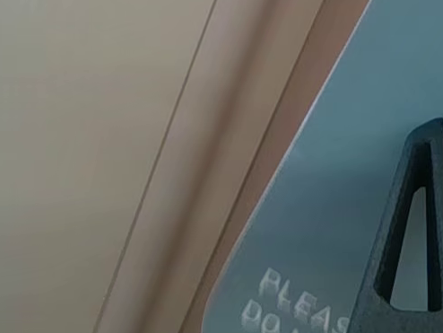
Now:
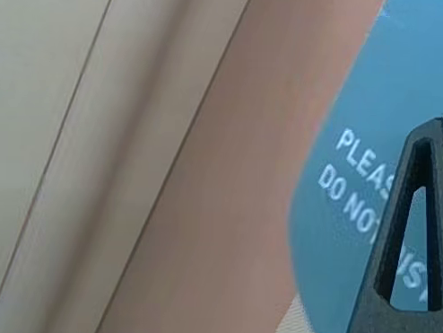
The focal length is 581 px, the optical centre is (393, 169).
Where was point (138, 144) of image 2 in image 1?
[214, 172]
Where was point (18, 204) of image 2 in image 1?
[122, 222]
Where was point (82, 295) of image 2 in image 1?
[168, 300]
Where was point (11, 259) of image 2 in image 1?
[115, 267]
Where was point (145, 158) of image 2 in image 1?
[220, 184]
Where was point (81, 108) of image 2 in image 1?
[170, 144]
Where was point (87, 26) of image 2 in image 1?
[176, 80]
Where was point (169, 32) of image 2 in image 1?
[238, 82]
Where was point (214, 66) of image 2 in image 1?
[275, 107]
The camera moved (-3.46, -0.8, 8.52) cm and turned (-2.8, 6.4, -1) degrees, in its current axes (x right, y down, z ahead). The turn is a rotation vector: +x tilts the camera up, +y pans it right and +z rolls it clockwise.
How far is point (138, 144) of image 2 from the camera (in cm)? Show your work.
Same point in image 1: (214, 172)
Lens distortion: small
Corrected for the turn = (214, 172) rotated by (2.8, -6.4, 1) degrees = (140, 139)
Shift in y = 139 - 144 = -5 px, too small to triangulate
Depth ≈ 50.2 cm
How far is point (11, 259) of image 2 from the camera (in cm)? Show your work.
Same point in image 1: (115, 267)
Lens distortion: too large to triangulate
Depth ≈ 47.6 cm
